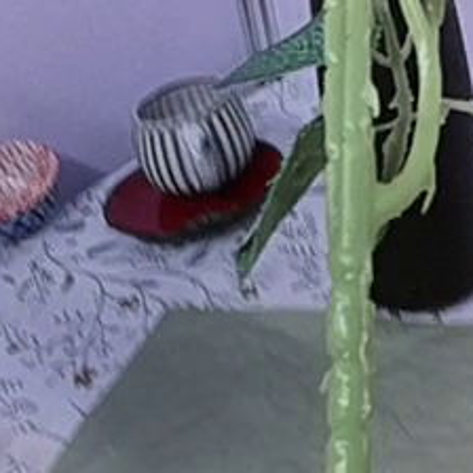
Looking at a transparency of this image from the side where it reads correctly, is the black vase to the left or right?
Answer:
right
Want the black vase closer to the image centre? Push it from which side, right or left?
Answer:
right
